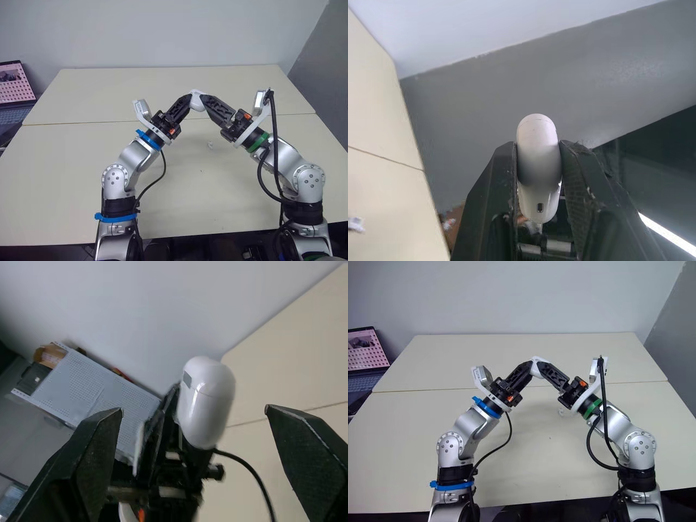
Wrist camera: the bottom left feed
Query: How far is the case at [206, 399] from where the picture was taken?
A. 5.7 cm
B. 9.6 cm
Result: B
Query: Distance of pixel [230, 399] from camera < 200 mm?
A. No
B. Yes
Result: B
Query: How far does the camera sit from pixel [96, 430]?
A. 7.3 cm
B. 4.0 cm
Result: A
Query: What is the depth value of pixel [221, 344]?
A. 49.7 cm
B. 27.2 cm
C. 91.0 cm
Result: C
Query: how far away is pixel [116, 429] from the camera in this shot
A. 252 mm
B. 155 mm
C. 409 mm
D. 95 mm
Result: D
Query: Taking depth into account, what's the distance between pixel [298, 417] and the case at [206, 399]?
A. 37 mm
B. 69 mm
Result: A
